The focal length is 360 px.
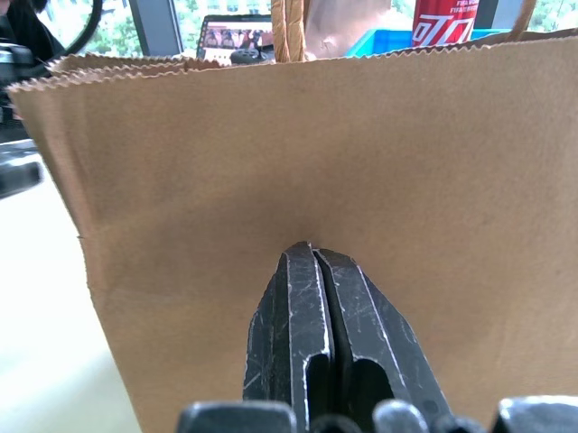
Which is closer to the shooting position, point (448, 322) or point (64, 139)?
point (64, 139)

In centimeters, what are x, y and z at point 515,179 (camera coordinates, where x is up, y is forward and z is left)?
(1.1, 10.7, -7.0)

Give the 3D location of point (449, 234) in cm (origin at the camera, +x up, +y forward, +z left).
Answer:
(-0.5, 10.8, -5.0)

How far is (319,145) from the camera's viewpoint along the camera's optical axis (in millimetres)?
94

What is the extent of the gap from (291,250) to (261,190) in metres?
0.018

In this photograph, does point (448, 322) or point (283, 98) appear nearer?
point (283, 98)

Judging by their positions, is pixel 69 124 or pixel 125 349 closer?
pixel 69 124

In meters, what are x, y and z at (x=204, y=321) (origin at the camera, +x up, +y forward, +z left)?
(-0.034, 0.113, 0.025)

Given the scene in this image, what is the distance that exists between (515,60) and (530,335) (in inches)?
3.95

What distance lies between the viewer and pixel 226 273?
0.106 metres

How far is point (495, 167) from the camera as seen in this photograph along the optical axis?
0.341 ft

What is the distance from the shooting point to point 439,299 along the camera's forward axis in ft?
0.384

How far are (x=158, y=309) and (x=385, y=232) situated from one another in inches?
2.87

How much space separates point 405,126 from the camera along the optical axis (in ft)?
0.310

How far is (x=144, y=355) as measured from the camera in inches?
4.65

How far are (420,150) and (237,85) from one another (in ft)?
0.170

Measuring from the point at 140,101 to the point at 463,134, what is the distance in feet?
0.280

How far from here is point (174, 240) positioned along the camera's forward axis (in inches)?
3.96

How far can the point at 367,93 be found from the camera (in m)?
0.090

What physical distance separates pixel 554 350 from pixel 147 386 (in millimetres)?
155

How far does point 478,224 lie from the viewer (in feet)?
0.358
